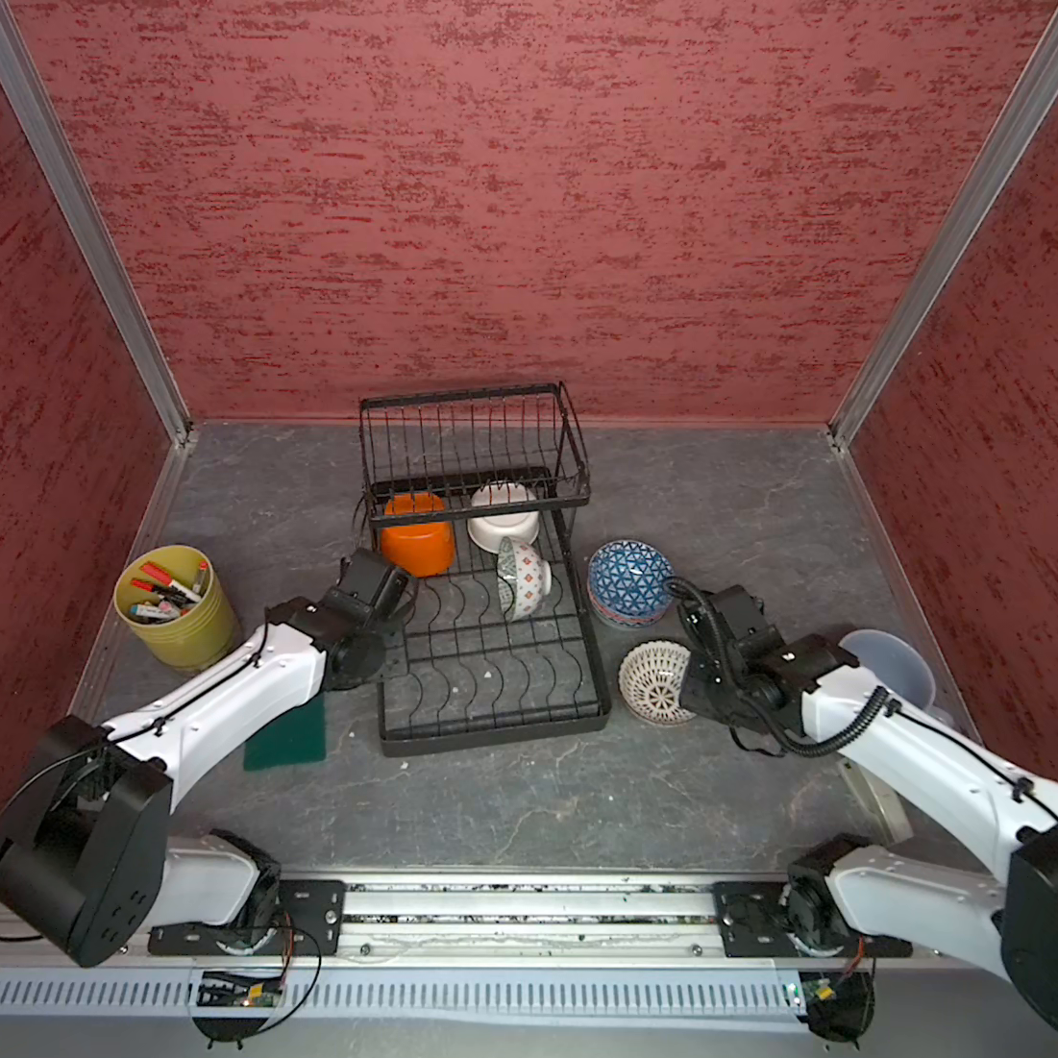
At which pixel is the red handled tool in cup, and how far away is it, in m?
(169, 598), 0.906 m
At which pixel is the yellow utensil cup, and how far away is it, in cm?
(172, 595), 90.2 cm
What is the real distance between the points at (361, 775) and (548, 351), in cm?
69.1
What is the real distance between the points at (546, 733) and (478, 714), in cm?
9.1
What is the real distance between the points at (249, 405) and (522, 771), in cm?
78.7
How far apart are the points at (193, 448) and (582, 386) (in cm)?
69.1
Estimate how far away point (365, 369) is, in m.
1.174
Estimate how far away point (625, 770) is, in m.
0.864
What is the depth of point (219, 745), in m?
0.506
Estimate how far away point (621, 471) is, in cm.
118.0
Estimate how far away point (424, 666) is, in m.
0.944
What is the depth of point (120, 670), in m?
0.947
